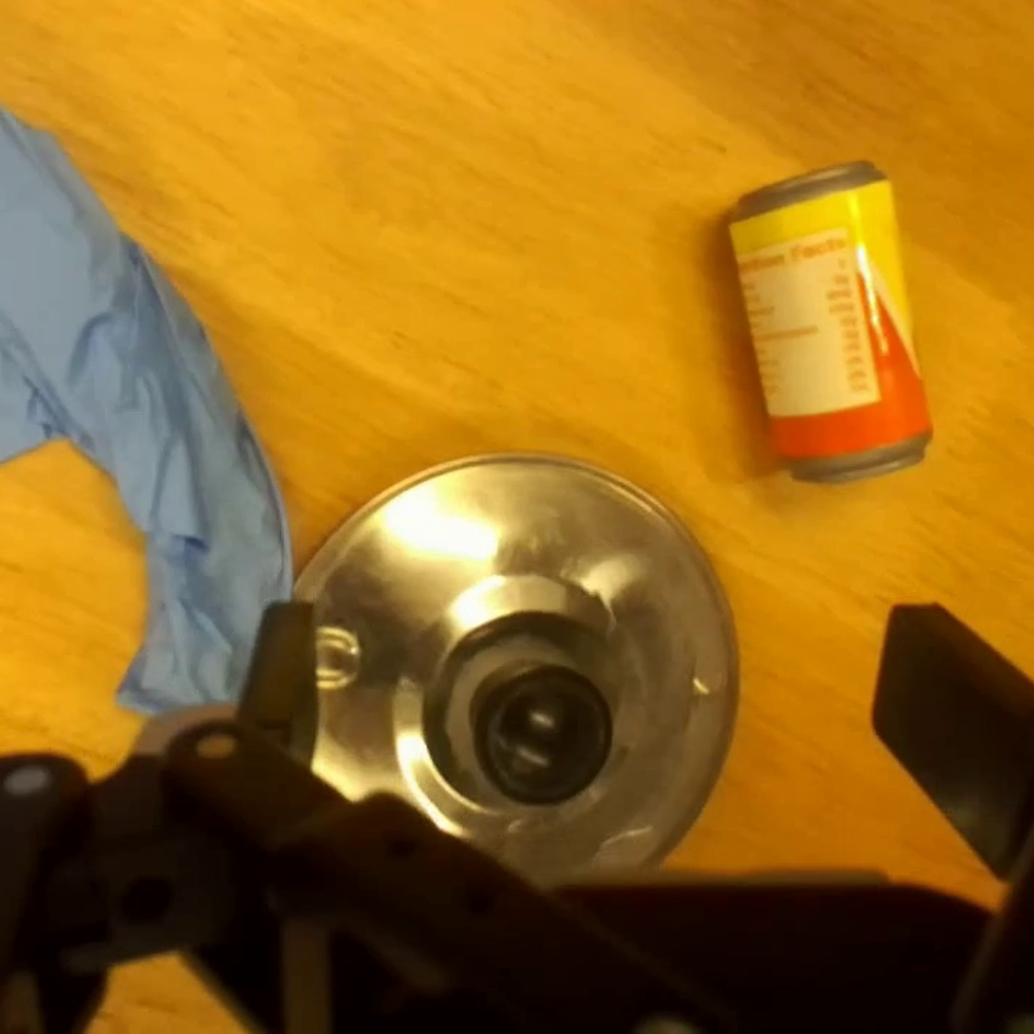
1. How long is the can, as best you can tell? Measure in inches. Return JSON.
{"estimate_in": 2.2}
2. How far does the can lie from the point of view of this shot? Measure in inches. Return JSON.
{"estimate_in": 7.4}
